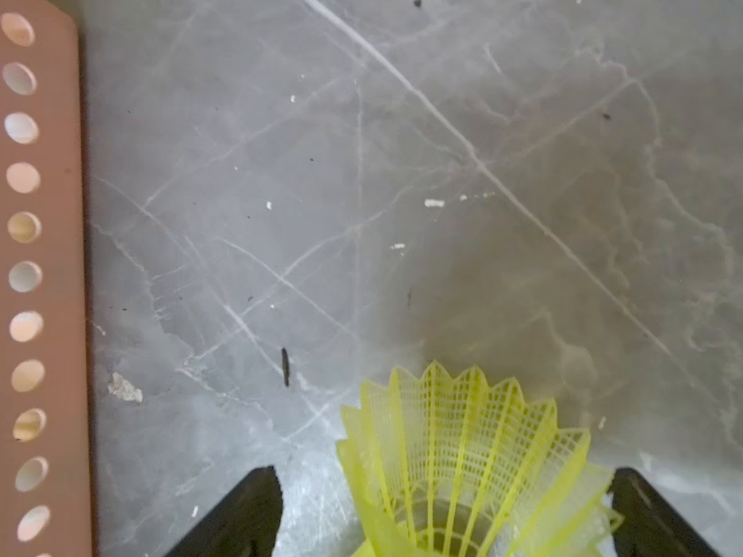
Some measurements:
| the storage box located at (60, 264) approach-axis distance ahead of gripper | 6.5cm |
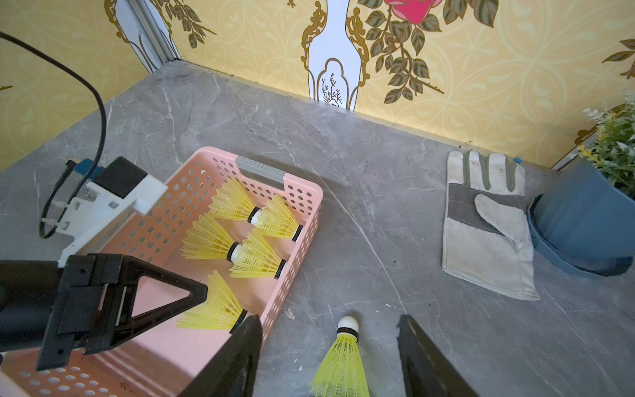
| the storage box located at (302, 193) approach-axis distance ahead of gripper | 22.1cm |
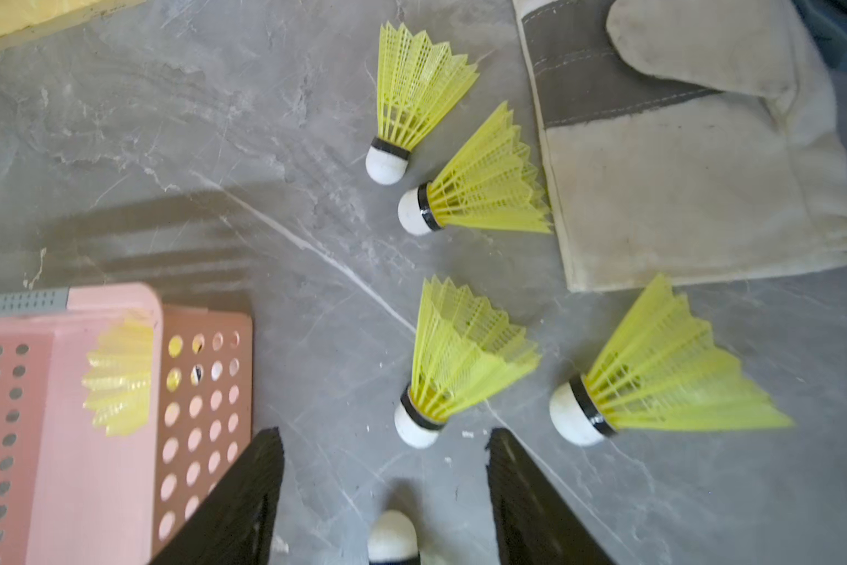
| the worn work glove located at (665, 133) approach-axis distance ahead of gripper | 14.2cm |
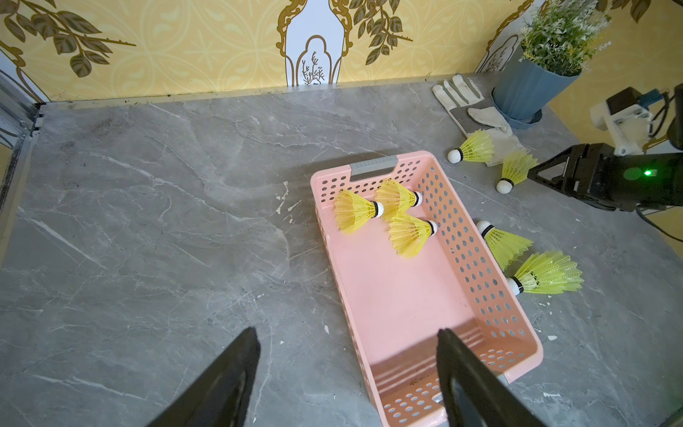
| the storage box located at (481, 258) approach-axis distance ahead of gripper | 20.7cm |
